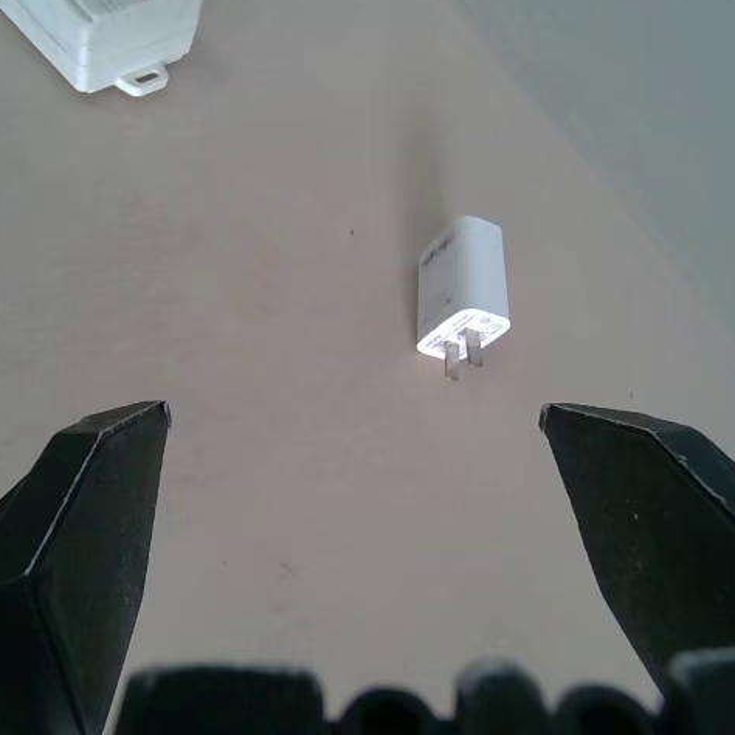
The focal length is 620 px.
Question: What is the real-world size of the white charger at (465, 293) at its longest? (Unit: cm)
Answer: The longest visible dimension of the white charger at (465, 293) is 6.3 cm.

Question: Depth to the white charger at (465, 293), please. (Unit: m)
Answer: From the viewpoint of this photo, the white charger at (465, 293) is 0.238 m away.

